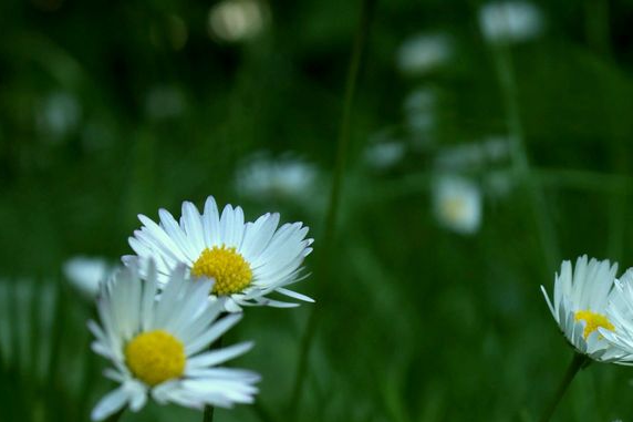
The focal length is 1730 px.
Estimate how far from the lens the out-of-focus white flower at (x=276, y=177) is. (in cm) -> 48.5
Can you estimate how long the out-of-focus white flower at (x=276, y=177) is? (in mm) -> 23
